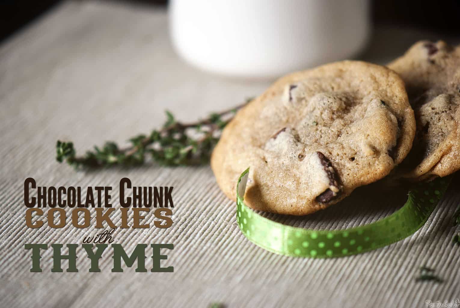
[INFO] the thyme sprig seen at column 155, row 144 est. width: 0.023m
[INFO] grip width for the green polka dot ribbon seen at column 339, row 238: 0.009m
[INFO] the melted chocolate piece seen at column 331, row 180 major axis length: 0.017m
[INFO] the chocolate chunk cookie seen at column 317, row 138 span: 0.078m
[INFO] far object the thyme sprig seen at column 155, row 144 vs the melted chocolate piece seen at column 331, row 180: the thyme sprig
